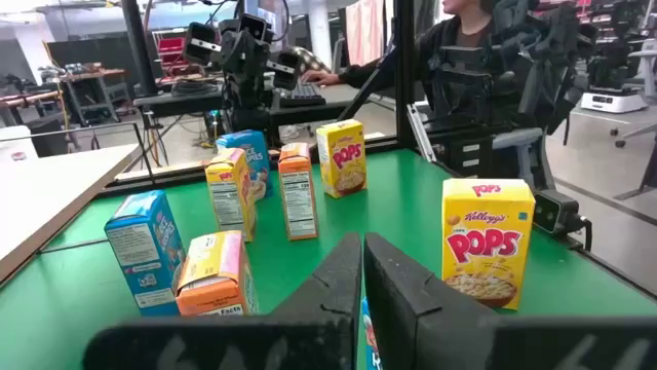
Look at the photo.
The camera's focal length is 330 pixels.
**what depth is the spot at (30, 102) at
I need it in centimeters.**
407.4cm.

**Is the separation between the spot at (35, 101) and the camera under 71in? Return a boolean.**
False

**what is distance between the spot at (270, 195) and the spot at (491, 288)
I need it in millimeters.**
418mm.

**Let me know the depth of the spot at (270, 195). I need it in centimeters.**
63.4cm.

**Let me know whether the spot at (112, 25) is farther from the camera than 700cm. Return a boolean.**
False

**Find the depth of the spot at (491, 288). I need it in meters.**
0.331m.

